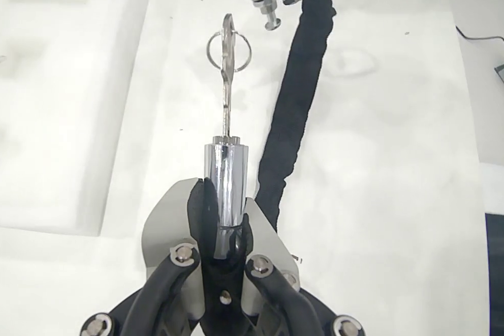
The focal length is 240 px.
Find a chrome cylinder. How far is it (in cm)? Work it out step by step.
Location: (225, 156)
Endpoints: (226, 136), (226, 256)
Span in the image = 256 - 136 = 120 px
Physical span ~ 5.6 cm
Depth = focal length * physical span / span in the image = 240 * 5.6 / 120 = 11.2 cm
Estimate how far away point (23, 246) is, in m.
0.214
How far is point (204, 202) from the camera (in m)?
0.120
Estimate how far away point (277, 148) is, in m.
0.241
